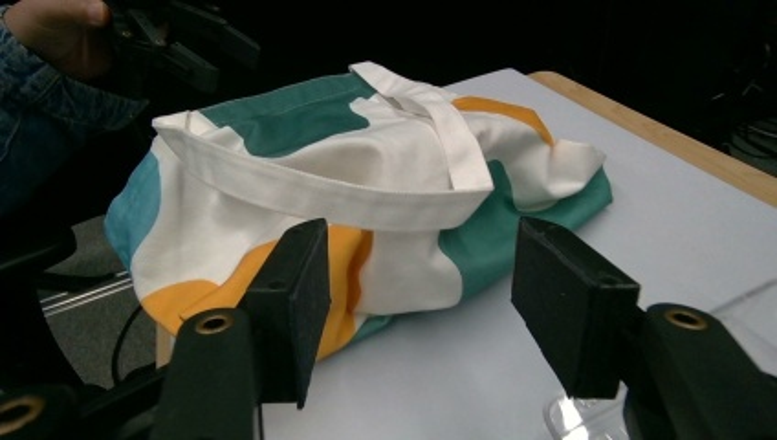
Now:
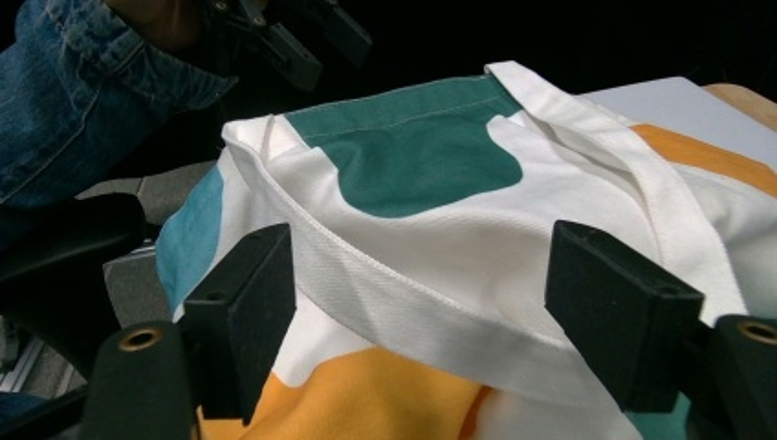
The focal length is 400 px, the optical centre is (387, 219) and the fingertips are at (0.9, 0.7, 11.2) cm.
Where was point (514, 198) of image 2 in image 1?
[358, 133]
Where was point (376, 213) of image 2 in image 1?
[272, 156]
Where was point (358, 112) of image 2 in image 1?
[256, 105]
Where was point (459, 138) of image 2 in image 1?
[329, 112]
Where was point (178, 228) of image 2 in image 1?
[124, 202]
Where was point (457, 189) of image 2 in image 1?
[323, 135]
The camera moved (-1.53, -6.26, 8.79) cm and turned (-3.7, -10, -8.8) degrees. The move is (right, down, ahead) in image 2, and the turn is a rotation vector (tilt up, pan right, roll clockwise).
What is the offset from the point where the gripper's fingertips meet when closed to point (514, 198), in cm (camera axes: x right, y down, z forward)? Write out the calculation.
Match in image 1: (358, 133)
Lens distortion: small
Corrected for the turn = (358, 133) rotated by (3.7, 10, 8.8) degrees = (444, 107)
Disparity in y = 107 − 198 = -91 px
Pixels from centre = 107 − 219 = -112 px
Depth = (focal length × move down − pixels from centre × move ahead) ÷ disparity = (400 × (-6.26) − (-112) × 8.79) ÷ (-91) = (-2504 − (-984.48)) ÷ (-91) = -1519.52 ÷ (-91) = 16.7 cm
Right of the camera = (x − centre x) × depth ÷ focal length = (514 − 387) × 16.7 ÷ 400 = 5.3 cm
Down from the camera = (y − centre y) × depth ÷ focal length = (198 − 219) × 16.7 ÷ 400 = -0.9 cm
From the fingertips = (right, down, depth) − fingertips = (5.3, -0.9, 16.7) − (0.9, 0.7, 11.2) = (4.4, -1.6, 5.5) cm
Would closing now pinch that exact spot? no
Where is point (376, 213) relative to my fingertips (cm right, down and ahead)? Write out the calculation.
Match in image 1: (272, 156)
Lens distortion: small
Corrected for the turn = (272, 156) rotated by (3.7, 10, 8.8) degrees = (356, 120)
Disparity in y = 120 − 213 = -93 px
Pixels from centre = 120 − 219 = -99 px
Depth = (focal length × move down − pixels from centre × move ahead) ÷ disparity = (400 × (-6.26) − (-99) × 8.79) ÷ (-93) = (-2504 − (-870.21)) ÷ (-93) = -1633.79 ÷ (-93) = 17.6 cm
Right of the camera = (x − centre x) × depth ÷ focal length = (376 − 387) × 17.6 ÷ 400 = -0.5 cm
Down from the camera = (y − centre y) × depth ÷ focal length = (213 − 219) × 17.6 ÷ 400 = -0.3 cm
From the fingertips = (right, down, depth) − fingertips = (-0.5, -0.3, 17.6) − (0.9, 0.7, 11.2) = (-1.4, -1.0, 6.4) cm
Would closing now pinch that exact spot? no
